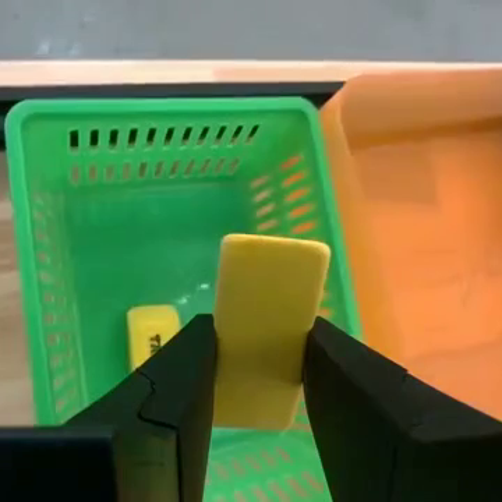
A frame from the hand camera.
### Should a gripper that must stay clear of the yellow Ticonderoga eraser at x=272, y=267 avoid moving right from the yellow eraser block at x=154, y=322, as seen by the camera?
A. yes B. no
A

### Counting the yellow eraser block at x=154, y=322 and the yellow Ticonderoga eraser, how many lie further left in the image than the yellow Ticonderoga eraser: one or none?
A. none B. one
B

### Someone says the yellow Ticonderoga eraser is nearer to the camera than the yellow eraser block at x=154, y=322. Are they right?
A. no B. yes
B

